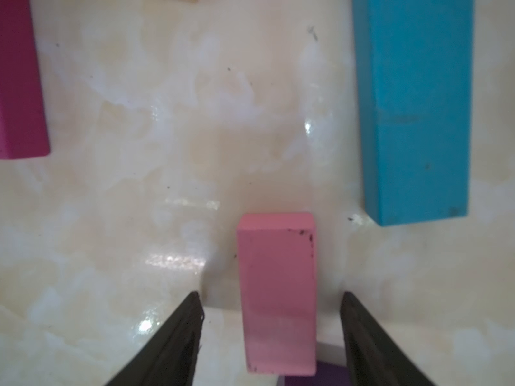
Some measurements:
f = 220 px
Prompt: fingertips—the light pink block at <278, 293> distance? Tell me briefly.
Response: Close to 0.024 meters.

